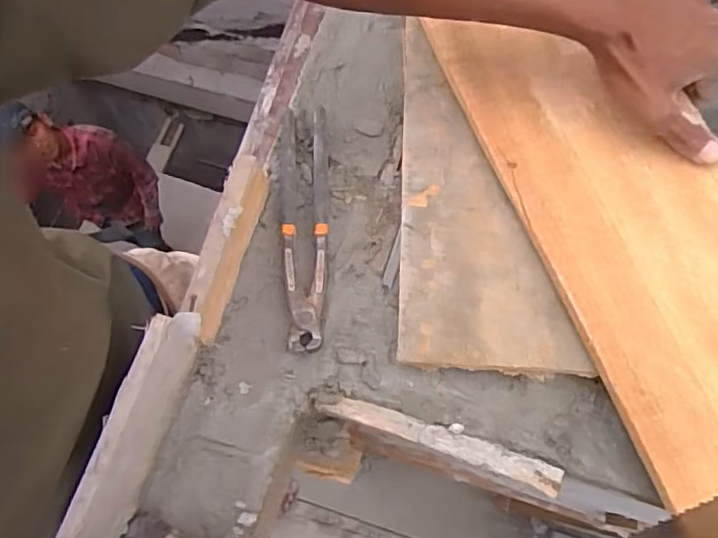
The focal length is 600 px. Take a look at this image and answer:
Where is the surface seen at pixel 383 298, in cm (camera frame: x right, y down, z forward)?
(2.0, 2.5, 50.7)

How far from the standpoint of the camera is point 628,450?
0.468m

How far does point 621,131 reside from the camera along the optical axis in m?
0.496

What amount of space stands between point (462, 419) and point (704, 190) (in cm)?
26.3

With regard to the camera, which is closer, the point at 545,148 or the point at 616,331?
the point at 616,331

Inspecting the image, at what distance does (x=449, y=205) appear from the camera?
1.631 feet

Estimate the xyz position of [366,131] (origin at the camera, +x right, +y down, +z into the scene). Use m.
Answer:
(0.007, -0.128, 0.560)

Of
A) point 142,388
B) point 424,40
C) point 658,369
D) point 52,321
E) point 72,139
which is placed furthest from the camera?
point 72,139

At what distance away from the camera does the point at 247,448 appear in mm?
470

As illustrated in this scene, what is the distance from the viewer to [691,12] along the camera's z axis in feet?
1.493

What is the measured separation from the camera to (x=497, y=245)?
48.7cm

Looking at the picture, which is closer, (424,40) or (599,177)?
(599,177)

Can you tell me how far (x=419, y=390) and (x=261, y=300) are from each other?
151 mm

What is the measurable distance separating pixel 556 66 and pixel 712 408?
0.295 meters

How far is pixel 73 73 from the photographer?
0.980ft

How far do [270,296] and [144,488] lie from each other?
17.6cm

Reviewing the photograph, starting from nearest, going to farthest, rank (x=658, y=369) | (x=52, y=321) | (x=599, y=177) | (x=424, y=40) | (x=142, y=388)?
(x=52, y=321) → (x=142, y=388) → (x=658, y=369) → (x=599, y=177) → (x=424, y=40)

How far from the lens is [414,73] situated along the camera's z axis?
21.27 inches

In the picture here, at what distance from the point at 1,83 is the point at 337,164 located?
306 millimetres

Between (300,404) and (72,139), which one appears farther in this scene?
(72,139)

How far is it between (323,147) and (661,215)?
28.4cm

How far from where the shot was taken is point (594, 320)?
450mm

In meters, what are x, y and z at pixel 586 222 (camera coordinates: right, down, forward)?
(0.179, -0.037, 0.474)
